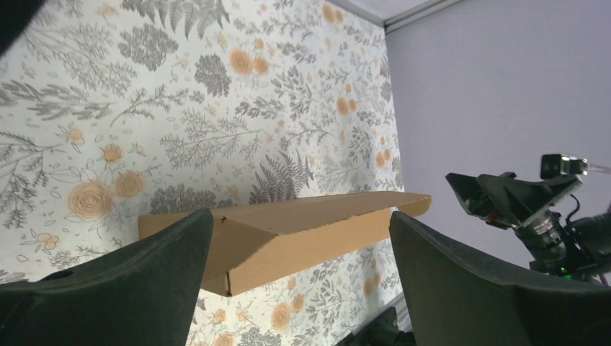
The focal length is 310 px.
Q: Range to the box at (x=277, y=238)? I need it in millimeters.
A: Close to 206 millimetres.
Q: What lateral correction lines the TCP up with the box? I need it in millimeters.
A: Roughly 18 millimetres left for the box.
